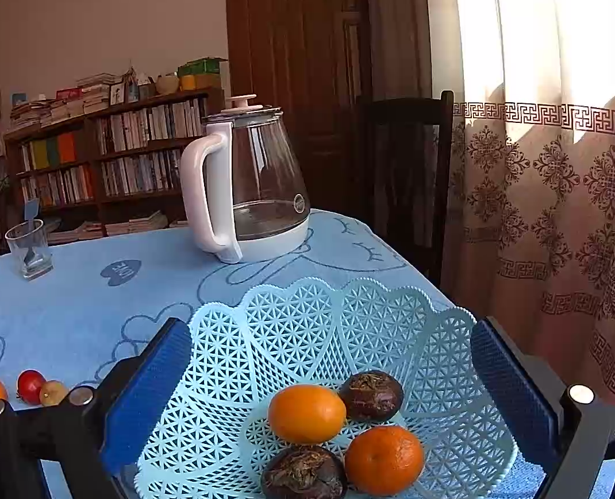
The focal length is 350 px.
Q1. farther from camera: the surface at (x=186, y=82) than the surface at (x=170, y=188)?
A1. no

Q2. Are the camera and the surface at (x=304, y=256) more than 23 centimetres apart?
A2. yes

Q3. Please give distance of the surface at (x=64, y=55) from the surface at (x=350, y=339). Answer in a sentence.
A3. Between the surface at (x=64, y=55) and the surface at (x=350, y=339), the distance is 251.4 centimetres.

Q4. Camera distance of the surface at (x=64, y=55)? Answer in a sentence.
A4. The surface at (x=64, y=55) has a depth from the camera of 164.6 centimetres.

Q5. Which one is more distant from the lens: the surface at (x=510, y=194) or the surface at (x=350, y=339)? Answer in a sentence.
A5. Of the surface at (x=510, y=194) and the surface at (x=350, y=339), the more remote from the camera is the surface at (x=510, y=194).

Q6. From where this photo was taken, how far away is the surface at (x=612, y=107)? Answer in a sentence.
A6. In camera coordinates, the surface at (x=612, y=107) has a depth of 43.8 centimetres.

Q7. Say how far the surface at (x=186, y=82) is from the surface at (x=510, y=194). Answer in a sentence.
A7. Measured in 3D, the distance from the surface at (x=186, y=82) to the surface at (x=510, y=194) is 162.7 centimetres.

